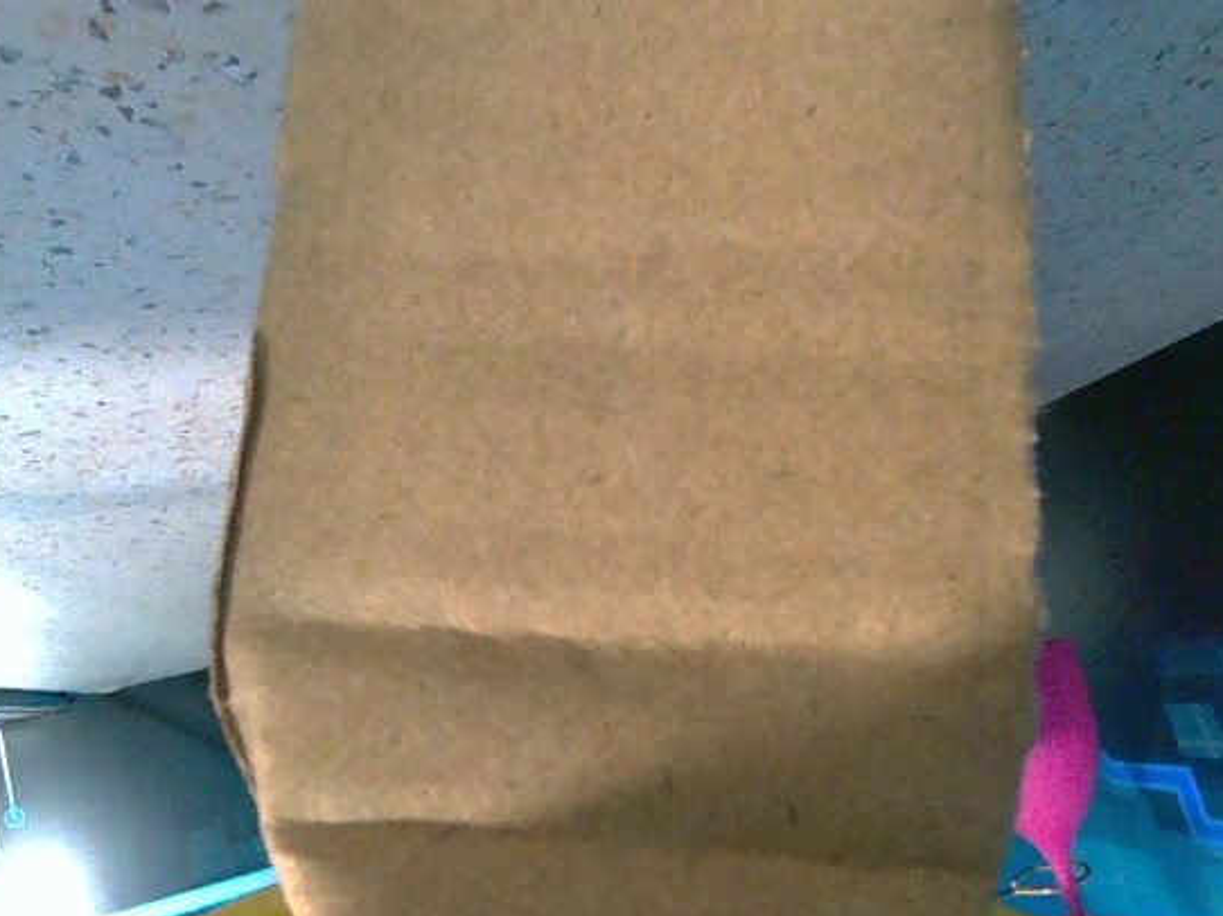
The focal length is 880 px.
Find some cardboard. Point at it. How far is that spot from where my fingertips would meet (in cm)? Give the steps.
Where the fingertips would meet: at (612, 863), depth ≈ 9.3 cm
Cardboard: at (623, 675), depth ≈ 5.2 cm
Ahead = object depth - fingertip depth = 5.2 - 9.3 = -4.1 cm
Right of the fingertips ≈ 0.0 cm
Down from the fingertips ≈ -2.6 cm
Straight-line distance = √(ahead² + right² + down²) = √((-4.1)² + 0.0² + (-2.6)²) = 4.9 cm
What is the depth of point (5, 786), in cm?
80.8
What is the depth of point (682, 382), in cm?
5.5
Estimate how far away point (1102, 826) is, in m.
0.63
